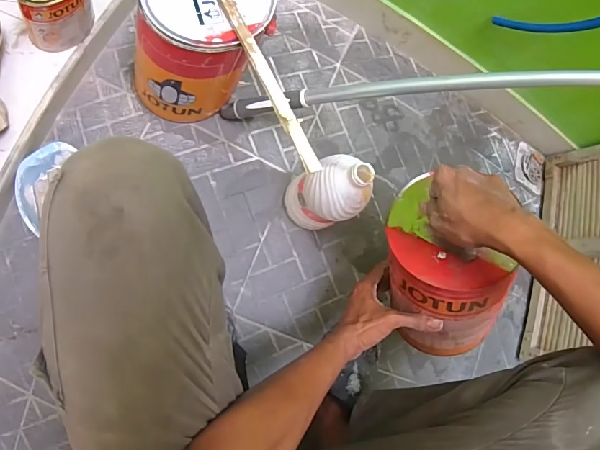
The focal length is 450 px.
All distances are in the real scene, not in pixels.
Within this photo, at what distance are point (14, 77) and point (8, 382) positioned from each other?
1.476ft

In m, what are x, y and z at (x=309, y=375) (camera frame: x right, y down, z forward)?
(0.009, 0.156, 0.444)

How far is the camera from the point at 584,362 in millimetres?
324

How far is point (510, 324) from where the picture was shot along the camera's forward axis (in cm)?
86.4

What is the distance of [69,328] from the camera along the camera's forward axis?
0.247 meters

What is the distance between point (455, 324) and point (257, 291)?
311mm

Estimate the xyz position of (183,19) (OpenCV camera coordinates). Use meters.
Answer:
(-0.137, -0.239, 0.465)

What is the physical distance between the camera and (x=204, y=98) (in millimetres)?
626

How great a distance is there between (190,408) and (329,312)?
44.0 centimetres

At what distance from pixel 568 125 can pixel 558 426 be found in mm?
806

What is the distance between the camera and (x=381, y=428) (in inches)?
19.52

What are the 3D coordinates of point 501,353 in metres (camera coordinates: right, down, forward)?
(0.430, 0.276, 0.853)

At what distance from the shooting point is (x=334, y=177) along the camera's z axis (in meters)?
0.587

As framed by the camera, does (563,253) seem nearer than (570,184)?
Yes

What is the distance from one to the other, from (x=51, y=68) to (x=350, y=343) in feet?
1.885

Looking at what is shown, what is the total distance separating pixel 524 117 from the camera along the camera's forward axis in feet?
2.942

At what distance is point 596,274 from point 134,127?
0.657 metres

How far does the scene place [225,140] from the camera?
2.352 ft

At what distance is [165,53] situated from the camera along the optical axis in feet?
1.598
